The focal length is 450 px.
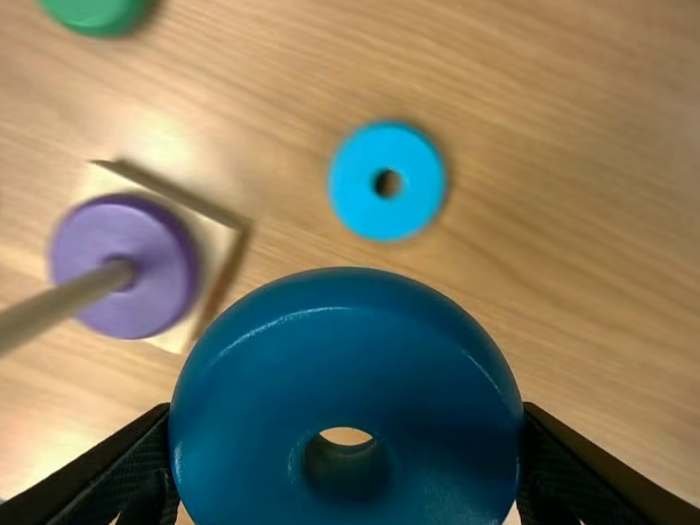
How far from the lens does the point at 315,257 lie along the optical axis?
260 mm

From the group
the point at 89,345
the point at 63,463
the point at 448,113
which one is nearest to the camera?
the point at 448,113

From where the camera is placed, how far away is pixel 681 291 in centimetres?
26.2

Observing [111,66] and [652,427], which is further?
[652,427]

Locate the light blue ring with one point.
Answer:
(354, 183)

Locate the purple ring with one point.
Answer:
(163, 277)

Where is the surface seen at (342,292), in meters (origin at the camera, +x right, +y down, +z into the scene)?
(-0.001, 0.005, 0.073)

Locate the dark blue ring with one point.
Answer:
(348,305)

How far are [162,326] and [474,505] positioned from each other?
194 millimetres

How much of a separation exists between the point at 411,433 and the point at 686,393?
29.3 cm

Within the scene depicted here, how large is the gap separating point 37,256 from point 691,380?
0.410 m

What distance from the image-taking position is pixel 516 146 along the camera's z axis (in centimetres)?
24.3

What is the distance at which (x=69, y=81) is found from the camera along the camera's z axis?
0.237 metres

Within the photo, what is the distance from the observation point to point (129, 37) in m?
0.231

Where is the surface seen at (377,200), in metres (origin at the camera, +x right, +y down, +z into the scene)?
(0.014, -0.032, 0.232)

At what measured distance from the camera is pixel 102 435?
0.292m

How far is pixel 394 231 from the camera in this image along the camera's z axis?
9.30 inches

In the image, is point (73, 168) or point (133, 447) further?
point (73, 168)

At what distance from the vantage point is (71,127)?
0.243 metres

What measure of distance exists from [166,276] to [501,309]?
0.190m
